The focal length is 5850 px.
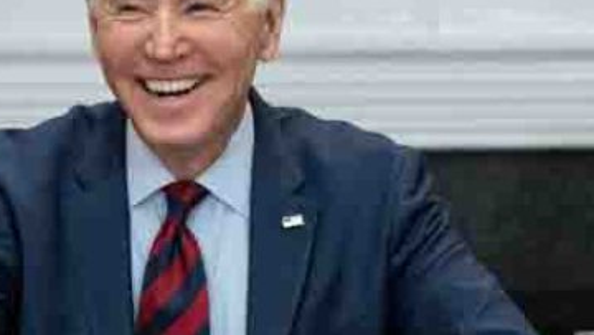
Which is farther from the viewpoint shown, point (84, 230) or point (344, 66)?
point (344, 66)

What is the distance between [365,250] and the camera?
6.12m

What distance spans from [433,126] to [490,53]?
0.48ft

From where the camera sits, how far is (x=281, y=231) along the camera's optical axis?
20.0ft

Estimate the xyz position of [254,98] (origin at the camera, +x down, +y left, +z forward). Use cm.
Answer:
(-8, 5, 649)

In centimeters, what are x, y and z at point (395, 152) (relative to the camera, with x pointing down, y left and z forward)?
(-2, -11, 628)

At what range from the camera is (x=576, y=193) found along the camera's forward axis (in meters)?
9.02

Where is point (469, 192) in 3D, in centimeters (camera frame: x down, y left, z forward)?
(4, -27, 902)

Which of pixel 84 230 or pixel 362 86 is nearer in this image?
pixel 84 230

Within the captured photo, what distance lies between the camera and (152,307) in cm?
597

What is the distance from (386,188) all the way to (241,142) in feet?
0.75

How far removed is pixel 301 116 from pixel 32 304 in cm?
55

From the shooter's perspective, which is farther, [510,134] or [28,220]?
[510,134]

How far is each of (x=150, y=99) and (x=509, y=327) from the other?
1.92 feet

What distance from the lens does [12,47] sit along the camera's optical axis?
8.85 metres

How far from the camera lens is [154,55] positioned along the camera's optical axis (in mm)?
6299

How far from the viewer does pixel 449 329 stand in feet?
19.6

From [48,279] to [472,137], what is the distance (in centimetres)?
299

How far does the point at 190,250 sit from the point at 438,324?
273 millimetres

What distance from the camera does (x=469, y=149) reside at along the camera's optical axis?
899 centimetres

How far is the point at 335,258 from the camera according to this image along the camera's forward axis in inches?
240
